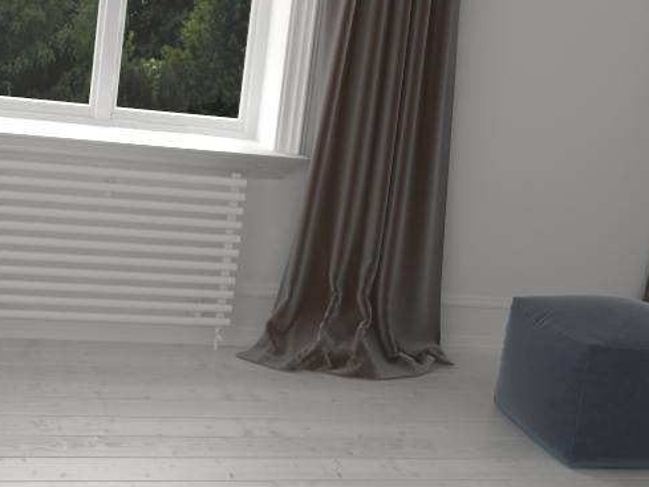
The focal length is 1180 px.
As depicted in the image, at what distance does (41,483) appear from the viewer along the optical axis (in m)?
2.84

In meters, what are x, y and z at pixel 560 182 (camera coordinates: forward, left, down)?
(4.34, -0.88, -0.23)

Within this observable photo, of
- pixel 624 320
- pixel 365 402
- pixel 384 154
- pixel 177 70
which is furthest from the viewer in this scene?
pixel 177 70

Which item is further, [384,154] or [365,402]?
[384,154]

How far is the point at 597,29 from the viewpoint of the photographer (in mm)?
4244

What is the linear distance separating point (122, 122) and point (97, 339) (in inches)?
30.3

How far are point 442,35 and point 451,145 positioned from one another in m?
0.44

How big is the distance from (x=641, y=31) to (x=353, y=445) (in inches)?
78.4

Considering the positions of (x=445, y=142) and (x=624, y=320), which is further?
(x=445, y=142)

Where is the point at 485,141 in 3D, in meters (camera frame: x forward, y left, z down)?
(4.22, -0.58, -0.37)

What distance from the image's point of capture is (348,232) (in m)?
3.97

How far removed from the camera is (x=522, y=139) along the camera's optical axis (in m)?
4.26

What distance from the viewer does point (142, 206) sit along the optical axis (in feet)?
12.5

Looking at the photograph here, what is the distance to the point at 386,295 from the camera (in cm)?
402

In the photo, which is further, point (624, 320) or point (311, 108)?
point (311, 108)

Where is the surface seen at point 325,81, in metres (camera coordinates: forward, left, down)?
(3.88, 0.00, -0.54)

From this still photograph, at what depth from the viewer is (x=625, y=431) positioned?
130 inches

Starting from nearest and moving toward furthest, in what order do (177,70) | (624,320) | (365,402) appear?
(624,320) < (365,402) < (177,70)

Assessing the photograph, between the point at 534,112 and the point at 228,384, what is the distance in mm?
1501

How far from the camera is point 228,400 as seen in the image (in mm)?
3557

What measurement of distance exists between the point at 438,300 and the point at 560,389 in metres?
0.94

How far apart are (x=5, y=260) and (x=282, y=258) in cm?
92

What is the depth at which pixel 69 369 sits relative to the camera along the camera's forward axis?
12.0 ft
